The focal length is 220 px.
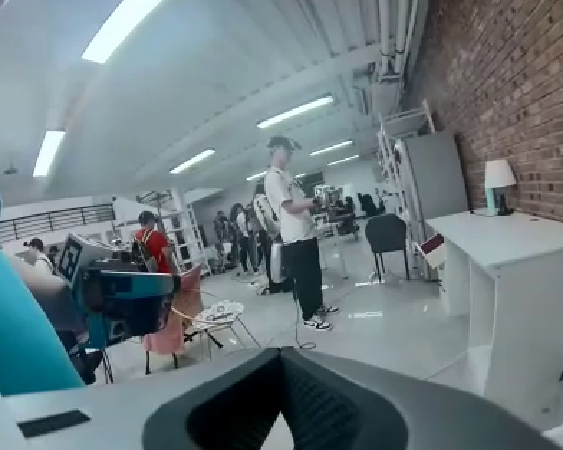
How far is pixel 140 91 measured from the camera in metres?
2.104

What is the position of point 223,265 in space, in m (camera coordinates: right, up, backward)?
(-1.244, -0.851, -4.542)

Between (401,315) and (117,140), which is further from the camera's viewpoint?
(117,140)

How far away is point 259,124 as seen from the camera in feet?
10.747

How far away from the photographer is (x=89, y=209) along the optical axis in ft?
11.837

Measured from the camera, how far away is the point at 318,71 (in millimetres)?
2598

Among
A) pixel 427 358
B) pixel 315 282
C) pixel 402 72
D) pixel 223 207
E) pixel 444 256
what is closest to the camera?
pixel 427 358

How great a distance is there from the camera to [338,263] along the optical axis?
3.649 meters

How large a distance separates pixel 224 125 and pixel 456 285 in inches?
141.97

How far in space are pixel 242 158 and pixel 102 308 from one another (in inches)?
182.89

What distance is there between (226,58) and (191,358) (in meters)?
3.103

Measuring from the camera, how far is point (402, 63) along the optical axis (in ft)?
6.808

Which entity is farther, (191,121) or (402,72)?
(191,121)

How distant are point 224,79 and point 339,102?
87.30 inches

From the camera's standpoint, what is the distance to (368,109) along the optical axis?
3.638 metres

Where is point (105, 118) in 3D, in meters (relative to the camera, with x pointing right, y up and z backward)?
(-2.241, 1.407, -2.259)

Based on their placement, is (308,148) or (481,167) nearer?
(481,167)

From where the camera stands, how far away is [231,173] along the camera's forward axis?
475.7 centimetres

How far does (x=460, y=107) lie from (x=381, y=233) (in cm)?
142.2

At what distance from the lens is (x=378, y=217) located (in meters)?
2.182

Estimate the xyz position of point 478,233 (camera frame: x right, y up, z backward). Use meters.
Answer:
(1.040, -0.026, -0.928)

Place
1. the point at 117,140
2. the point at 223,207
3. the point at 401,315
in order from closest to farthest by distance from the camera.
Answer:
the point at 401,315, the point at 117,140, the point at 223,207

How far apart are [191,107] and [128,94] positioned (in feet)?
3.024
